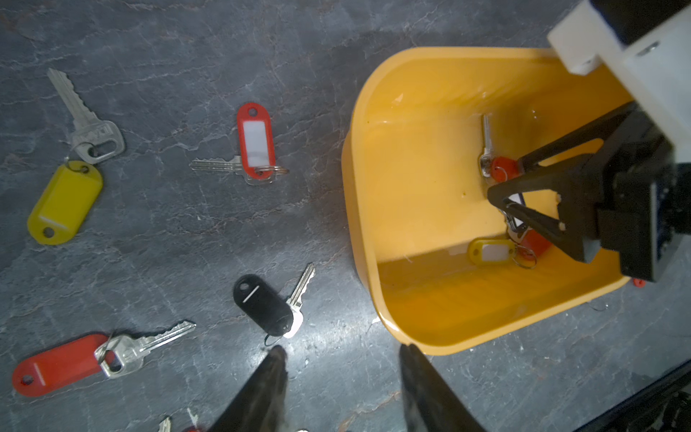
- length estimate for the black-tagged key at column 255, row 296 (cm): 5
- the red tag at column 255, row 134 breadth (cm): 2
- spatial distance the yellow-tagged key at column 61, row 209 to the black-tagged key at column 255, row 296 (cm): 12
